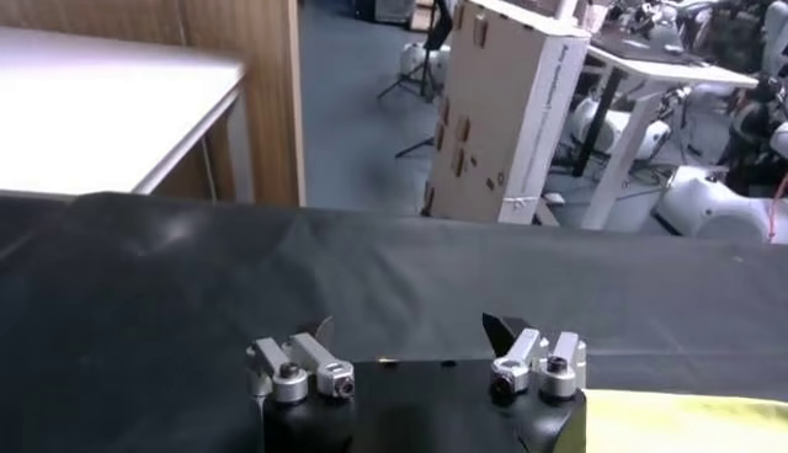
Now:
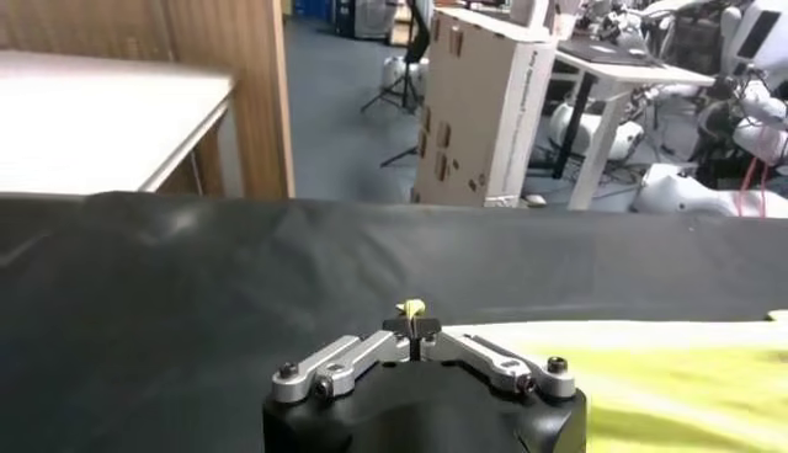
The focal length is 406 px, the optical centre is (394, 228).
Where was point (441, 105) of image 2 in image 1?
[461, 98]
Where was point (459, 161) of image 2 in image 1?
[478, 158]
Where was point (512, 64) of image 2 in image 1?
[540, 59]
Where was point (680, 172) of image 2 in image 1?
[708, 177]
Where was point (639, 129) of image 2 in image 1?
[666, 128]
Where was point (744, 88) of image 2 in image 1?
[786, 90]
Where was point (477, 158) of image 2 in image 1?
[496, 156]
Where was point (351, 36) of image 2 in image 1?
[371, 19]
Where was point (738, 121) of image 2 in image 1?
[777, 125]
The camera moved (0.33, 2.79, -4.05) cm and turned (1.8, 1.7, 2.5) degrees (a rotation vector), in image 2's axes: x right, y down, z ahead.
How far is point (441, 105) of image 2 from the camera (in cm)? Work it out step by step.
In image 1: (461, 98)
Lens distortion: small
Corrected for the turn = (461, 98) rotated by (-1.8, -1.7, -2.5) degrees = (443, 110)
Disparity in y = 110 - 105 = 5 px, too small to triangulate
Depth ≈ 148.5 cm
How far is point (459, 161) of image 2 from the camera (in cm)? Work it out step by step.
In image 1: (478, 158)
Lens distortion: small
Corrected for the turn = (478, 158) rotated by (-1.8, -1.7, -2.5) degrees = (462, 168)
Disparity in y = 168 - 161 = 7 px, too small to triangulate
Depth ≈ 136.5 cm
